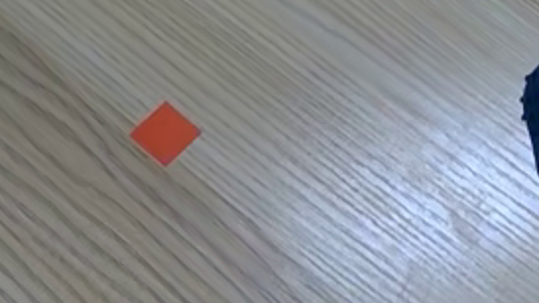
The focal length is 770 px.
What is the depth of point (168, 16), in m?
0.330
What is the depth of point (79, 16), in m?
0.322
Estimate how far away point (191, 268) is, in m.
0.287
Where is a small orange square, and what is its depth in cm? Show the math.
Pixel: (164, 134)
Edges: (147, 151), (182, 116)
Size in the image = sqrt((182 - 147)**2 + (151 - 116)**2) = 49 px
True size ~ 2.0 cm
Depth = focal length * true size / size in the image = 770 * 2.0 / 49 = 31.4 cm
